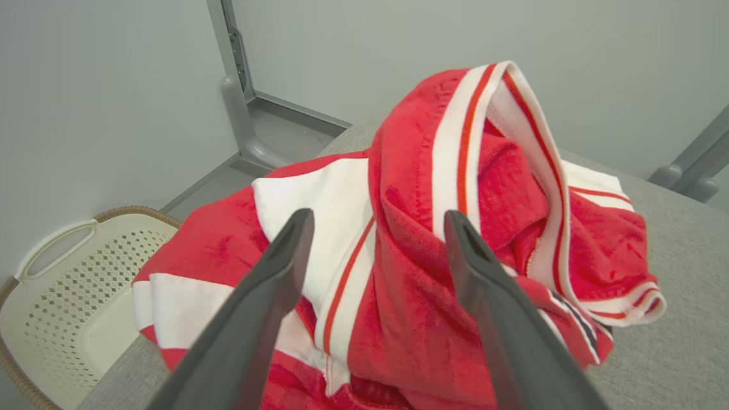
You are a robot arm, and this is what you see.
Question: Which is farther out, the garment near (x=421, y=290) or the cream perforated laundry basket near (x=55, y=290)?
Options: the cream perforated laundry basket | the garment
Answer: the cream perforated laundry basket

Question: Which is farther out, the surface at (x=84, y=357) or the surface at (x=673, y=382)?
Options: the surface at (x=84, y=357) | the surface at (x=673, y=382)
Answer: the surface at (x=84, y=357)

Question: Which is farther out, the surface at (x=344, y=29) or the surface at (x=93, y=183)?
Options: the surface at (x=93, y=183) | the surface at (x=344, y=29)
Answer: the surface at (x=344, y=29)

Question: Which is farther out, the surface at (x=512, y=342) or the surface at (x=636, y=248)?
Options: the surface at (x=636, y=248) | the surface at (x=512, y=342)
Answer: the surface at (x=636, y=248)

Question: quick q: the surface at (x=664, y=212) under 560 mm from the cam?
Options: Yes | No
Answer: Yes

